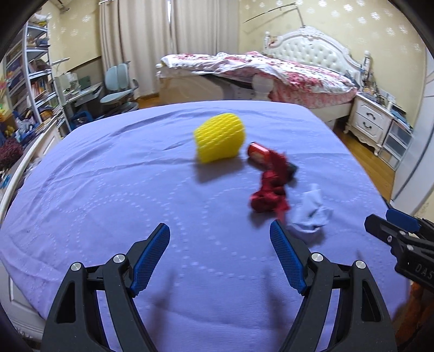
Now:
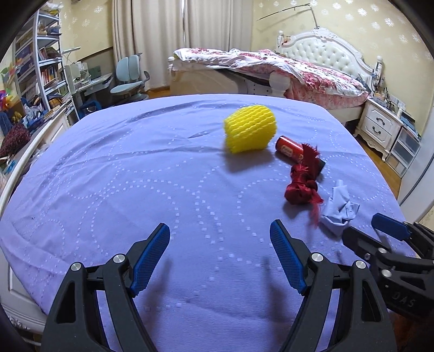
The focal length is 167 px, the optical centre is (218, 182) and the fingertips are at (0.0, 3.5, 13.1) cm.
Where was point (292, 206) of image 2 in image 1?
[259, 214]
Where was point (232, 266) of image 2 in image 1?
[195, 273]
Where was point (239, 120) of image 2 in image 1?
[206, 130]
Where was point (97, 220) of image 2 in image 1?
[82, 232]
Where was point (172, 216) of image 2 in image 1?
[144, 227]
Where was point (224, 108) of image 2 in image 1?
[202, 116]
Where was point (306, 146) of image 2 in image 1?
[272, 152]
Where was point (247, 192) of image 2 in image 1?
[215, 201]
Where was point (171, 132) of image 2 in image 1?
[149, 145]
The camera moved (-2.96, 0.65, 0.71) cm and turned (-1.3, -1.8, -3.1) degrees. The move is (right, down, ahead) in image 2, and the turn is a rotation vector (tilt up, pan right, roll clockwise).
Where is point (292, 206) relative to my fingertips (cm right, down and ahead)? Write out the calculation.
In image 1: (259, 214)
Lens distortion: too large to triangulate
Depth by eye ~ 15.5 cm
Right of the camera ~ 7.5 cm
Down from the camera ~ 2.5 cm
From the fingertips = (right, down, depth) - fingertips = (7.5, 2.5, 15.5) - (0.0, 3.5, 13.1) = (7.5, -1.0, 2.4) cm
Between the fingers? no
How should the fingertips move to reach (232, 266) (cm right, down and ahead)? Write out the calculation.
In image 1: (195, 273)
Lens distortion: too large to triangulate
Depth by eye ~ 11.8 cm
Right of the camera ~ 1.1 cm
Down from the camera ~ 6.6 cm
From the fingertips = (right, down, depth) - fingertips = (1.1, 6.6, 11.8) - (0.0, 3.5, 13.1) = (1.1, 3.1, -1.3) cm
Between the fingers? no
